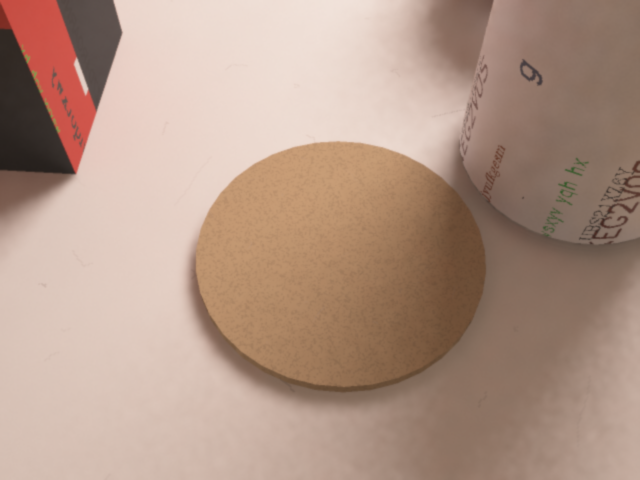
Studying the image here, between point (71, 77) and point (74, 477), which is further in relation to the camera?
point (71, 77)

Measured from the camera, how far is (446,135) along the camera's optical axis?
0.243m

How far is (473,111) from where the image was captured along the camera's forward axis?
0.703 ft

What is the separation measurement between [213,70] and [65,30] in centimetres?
5.9

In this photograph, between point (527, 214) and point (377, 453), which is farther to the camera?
point (527, 214)

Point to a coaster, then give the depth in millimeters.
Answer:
[340, 266], 208 millimeters

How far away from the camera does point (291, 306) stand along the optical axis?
0.201 m

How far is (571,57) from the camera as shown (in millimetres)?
165

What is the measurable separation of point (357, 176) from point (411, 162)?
1.9 cm

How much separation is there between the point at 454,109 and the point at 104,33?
0.127 m

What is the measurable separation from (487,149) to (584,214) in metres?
0.034

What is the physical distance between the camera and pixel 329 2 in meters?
0.282

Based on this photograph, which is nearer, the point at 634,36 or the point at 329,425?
the point at 634,36

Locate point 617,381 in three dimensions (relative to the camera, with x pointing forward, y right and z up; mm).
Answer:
(193, 82, -39)

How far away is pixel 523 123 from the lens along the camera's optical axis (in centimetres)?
18.9

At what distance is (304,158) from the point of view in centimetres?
23.1

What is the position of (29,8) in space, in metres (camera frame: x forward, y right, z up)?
(0.191, -0.079, 0.063)

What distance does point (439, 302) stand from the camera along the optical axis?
20.2 centimetres
